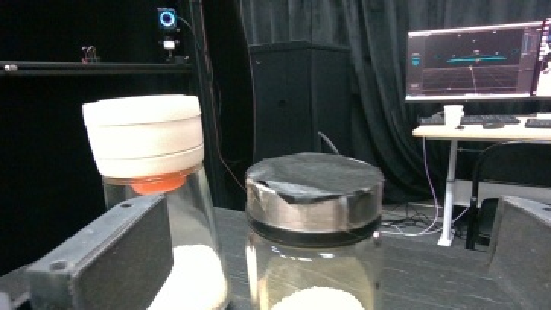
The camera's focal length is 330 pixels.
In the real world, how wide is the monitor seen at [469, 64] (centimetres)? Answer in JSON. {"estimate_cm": 34.5}
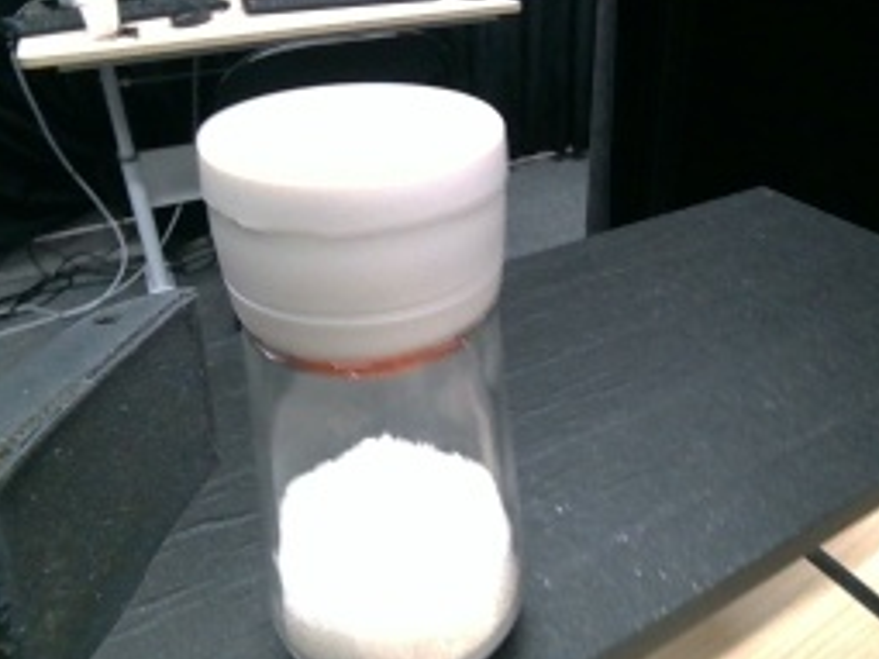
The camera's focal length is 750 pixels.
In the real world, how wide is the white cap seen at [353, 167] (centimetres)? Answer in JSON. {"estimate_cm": 5.1}
